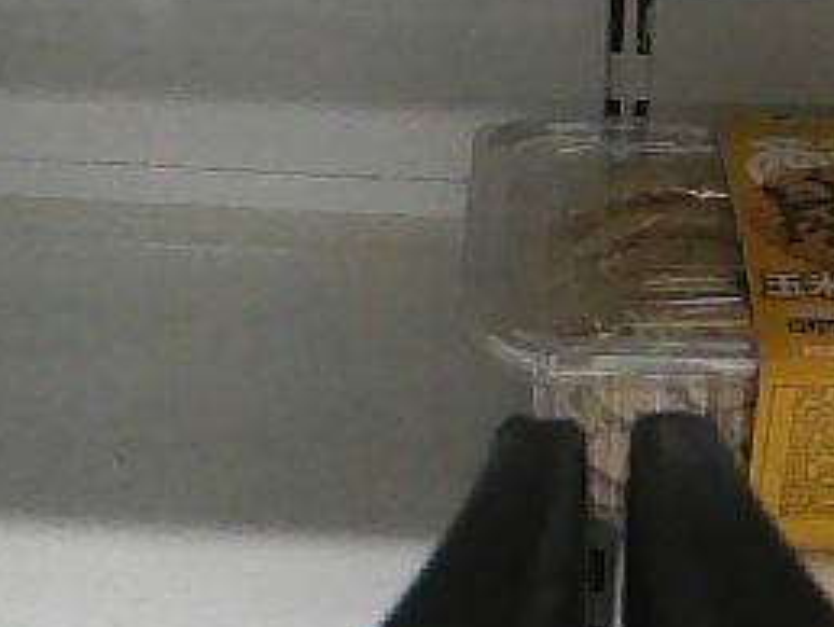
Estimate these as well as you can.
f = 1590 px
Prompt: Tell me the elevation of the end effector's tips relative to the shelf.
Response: about 10.6 in

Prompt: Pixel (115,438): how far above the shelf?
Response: about 0.0 in

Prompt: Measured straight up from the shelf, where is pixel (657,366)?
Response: about 3.2 in

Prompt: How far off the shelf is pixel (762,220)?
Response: about 3.7 in

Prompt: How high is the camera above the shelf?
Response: about 13.8 in

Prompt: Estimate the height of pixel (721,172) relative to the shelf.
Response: about 3.6 in

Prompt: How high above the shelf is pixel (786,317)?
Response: about 3.6 in

